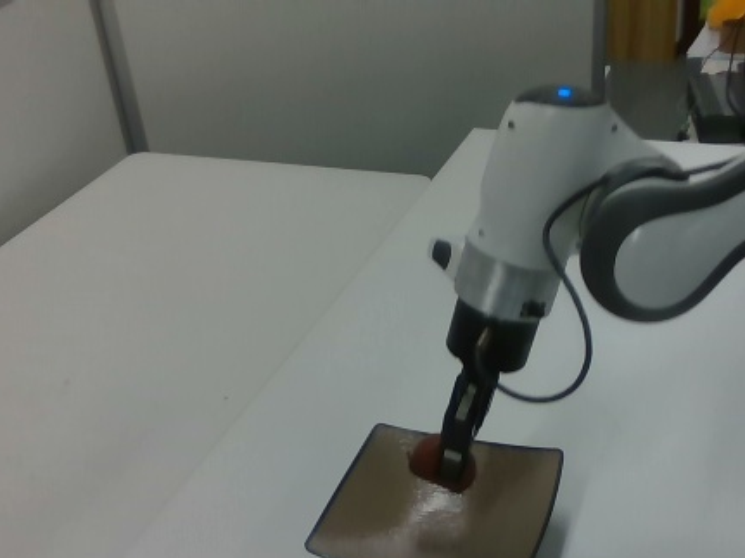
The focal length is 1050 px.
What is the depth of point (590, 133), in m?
0.804
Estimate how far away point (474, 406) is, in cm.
92.4
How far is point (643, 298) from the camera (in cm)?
76.4
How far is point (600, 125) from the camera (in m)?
0.808
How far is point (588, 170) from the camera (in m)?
0.822
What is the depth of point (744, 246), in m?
0.756
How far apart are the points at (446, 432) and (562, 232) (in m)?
0.200
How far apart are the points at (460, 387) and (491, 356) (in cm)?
4.0
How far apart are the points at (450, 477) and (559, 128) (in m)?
0.337
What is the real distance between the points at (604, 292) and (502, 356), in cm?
14.0
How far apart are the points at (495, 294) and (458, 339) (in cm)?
6.0
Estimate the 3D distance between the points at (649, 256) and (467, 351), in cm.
20.4
